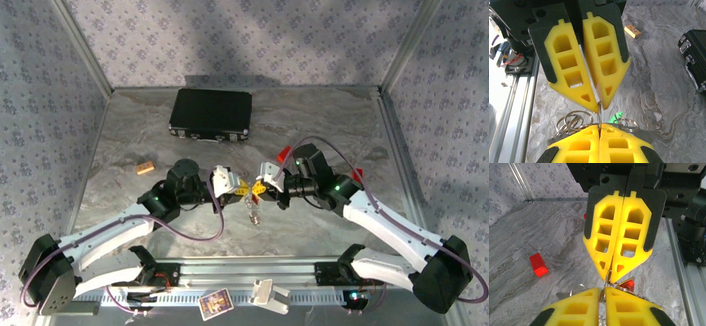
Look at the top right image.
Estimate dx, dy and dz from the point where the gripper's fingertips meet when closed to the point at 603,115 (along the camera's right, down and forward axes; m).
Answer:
(0.012, 0.043, 0.215)

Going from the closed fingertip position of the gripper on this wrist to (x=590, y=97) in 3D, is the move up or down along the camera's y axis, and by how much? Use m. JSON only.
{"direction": "up", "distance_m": 0.025}

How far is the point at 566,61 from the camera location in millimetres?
87

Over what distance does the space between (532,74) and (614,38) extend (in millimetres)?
338

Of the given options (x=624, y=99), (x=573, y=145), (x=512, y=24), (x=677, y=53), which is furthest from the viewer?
(x=677, y=53)

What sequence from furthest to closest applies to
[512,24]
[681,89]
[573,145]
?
1. [681,89]
2. [512,24]
3. [573,145]

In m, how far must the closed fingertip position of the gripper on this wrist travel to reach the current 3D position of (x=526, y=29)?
0.094

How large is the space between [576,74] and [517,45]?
0.358 meters

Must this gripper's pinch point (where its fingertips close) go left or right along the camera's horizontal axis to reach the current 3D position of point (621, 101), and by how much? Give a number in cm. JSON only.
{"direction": "right", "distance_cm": 5.8}

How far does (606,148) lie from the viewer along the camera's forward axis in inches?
2.46

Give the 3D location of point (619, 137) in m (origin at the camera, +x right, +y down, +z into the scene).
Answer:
(0.012, 0.031, 0.072)

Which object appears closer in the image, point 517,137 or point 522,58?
point 517,137

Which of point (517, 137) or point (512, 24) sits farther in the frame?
point (517, 137)

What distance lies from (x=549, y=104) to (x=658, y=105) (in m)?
0.269

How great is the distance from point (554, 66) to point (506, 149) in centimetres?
27.4

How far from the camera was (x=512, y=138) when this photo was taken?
27.0 cm

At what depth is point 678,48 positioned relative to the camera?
0.457m

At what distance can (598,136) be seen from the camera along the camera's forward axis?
74 mm

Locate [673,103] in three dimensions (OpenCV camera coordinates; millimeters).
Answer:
(191, 56, 334)

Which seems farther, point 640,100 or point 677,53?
point 677,53

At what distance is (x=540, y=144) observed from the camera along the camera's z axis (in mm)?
266

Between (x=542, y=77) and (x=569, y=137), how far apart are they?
32.0 centimetres

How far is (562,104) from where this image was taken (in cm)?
31.8

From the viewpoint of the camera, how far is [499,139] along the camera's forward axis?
0.268 meters

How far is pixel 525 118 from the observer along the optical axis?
0.295m

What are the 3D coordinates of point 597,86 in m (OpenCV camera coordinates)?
(0.000, 0.003, 0.095)

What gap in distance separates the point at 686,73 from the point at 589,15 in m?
0.411
